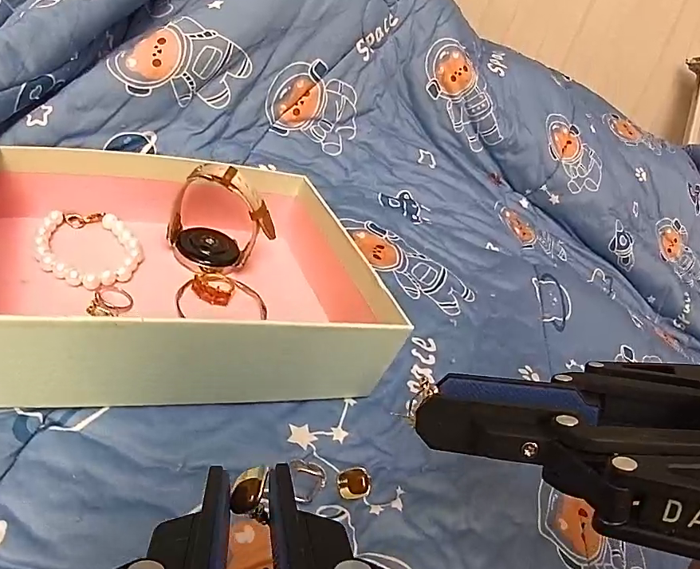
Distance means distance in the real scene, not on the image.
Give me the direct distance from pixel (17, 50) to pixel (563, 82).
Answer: around 69.7 cm
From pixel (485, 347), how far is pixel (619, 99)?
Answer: around 133.2 cm
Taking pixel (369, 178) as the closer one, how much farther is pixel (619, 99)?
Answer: around 77.8 cm
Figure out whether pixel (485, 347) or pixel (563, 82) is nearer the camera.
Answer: pixel (485, 347)
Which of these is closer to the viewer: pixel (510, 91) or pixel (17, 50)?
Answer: pixel (17, 50)
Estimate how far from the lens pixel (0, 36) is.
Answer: around 25.2 cm
